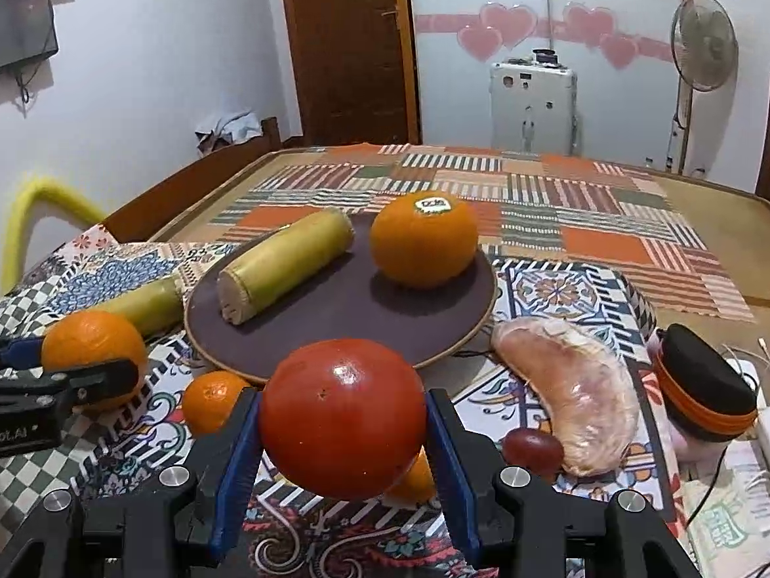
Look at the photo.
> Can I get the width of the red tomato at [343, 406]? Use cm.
4.5 cm.
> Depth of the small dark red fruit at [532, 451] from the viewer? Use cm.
14.7 cm.
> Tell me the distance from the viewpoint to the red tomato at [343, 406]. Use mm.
99 mm.
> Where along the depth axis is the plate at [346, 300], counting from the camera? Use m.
0.261 m.
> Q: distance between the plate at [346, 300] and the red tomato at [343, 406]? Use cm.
16.4 cm.
